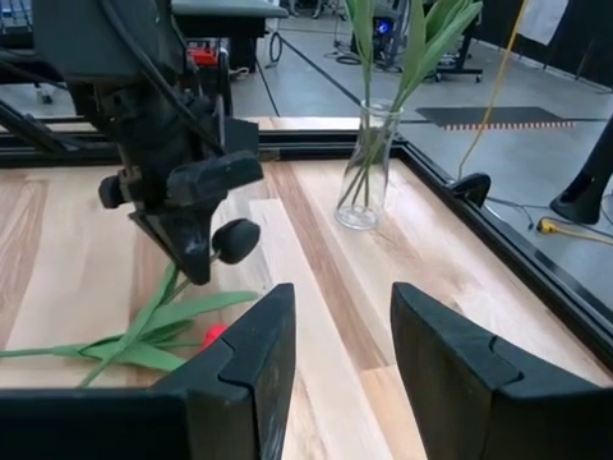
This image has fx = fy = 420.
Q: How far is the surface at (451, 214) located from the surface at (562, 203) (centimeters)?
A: Approximately 224.8 centimeters.
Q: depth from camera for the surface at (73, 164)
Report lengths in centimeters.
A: Approximately 54.5 centimeters.
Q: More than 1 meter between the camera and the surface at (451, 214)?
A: No.
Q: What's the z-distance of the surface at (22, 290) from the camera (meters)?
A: Approximately 0.362 meters.
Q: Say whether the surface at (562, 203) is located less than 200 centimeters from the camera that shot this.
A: No.
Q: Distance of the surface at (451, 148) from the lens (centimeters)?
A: Approximately 300.0 centimeters.
